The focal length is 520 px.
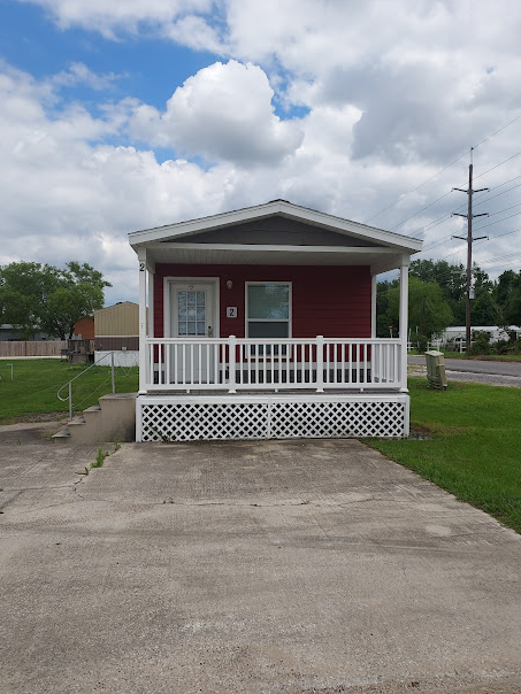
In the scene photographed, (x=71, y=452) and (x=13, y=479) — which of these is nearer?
(x=13, y=479)

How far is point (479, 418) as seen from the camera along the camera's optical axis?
10.6 meters

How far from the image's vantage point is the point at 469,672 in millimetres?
2644

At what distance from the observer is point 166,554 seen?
13.4 ft

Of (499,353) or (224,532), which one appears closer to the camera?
(224,532)

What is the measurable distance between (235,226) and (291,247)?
41.2 inches

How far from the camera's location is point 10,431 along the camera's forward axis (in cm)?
990

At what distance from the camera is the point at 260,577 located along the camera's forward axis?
12.1ft

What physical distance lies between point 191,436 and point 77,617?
5559 mm

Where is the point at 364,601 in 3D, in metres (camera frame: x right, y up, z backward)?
(0.66, -1.62, -3.35)

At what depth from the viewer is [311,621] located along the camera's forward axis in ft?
10.2

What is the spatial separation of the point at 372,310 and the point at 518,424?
3560 millimetres

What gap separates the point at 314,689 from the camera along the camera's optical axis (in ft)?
8.23

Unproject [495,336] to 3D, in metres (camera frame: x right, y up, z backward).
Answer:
(21.68, 1.03, -48.51)

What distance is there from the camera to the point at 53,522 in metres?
4.85

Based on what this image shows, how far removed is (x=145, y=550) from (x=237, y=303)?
701cm

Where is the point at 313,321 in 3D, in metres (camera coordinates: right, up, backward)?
(1.11, 0.55, -10.95)

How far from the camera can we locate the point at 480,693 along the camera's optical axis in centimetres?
250

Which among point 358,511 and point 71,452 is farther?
point 71,452

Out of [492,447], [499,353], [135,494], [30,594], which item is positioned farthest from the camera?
[499,353]

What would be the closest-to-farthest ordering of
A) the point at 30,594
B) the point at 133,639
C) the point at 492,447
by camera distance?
the point at 133,639
the point at 30,594
the point at 492,447

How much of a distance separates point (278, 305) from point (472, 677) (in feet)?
28.5

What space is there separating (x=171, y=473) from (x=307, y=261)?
17.8ft
